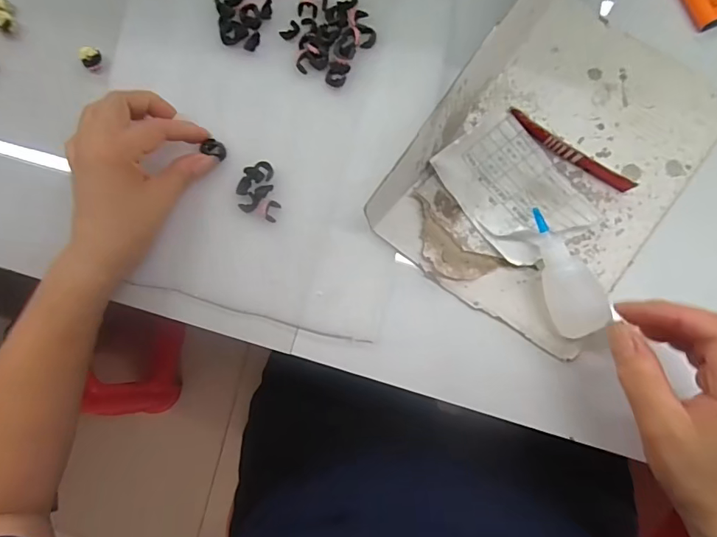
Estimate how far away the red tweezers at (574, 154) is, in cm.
34.2
